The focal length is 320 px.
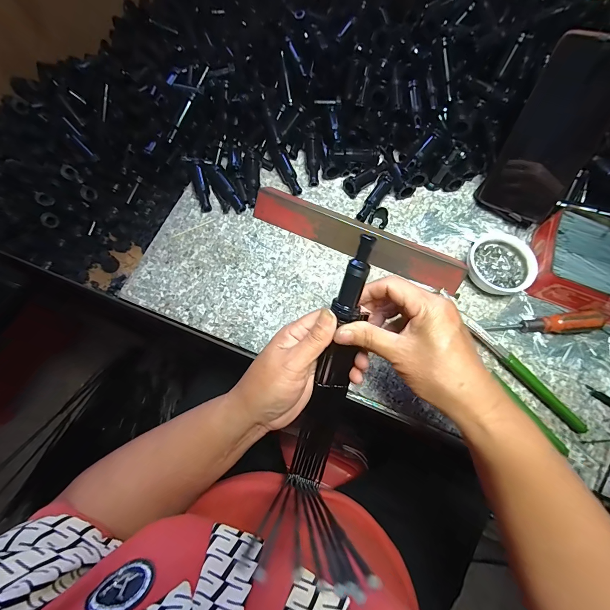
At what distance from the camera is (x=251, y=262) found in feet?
1.25

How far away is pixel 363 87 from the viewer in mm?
408

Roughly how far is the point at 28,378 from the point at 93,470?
1024mm

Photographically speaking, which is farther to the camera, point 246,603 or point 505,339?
point 505,339

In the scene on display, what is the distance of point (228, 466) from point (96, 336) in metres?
1.04

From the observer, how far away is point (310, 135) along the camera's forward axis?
420 millimetres

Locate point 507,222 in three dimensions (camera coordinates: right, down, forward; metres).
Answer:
(0.263, -0.107, 0.410)

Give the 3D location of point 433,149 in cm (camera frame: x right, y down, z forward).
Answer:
(16.6, -20.0, 40.7)

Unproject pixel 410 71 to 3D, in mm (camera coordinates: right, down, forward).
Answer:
(135, -298, 404)

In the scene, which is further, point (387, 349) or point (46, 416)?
point (46, 416)

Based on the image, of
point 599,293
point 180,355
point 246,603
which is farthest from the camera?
point 180,355

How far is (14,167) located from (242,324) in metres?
0.35

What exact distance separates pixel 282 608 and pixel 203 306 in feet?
0.89

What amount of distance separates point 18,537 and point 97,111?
465 mm

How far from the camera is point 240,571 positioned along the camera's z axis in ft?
0.73

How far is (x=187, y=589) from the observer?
0.20 metres

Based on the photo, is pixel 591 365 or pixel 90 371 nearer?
pixel 591 365

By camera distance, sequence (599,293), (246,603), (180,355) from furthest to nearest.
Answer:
(180,355)
(599,293)
(246,603)

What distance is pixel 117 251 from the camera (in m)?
0.41

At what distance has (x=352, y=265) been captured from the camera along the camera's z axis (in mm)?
246

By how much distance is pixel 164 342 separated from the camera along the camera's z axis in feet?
3.51

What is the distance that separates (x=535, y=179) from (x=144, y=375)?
1.17 m

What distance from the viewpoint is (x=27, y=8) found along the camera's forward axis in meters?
0.41
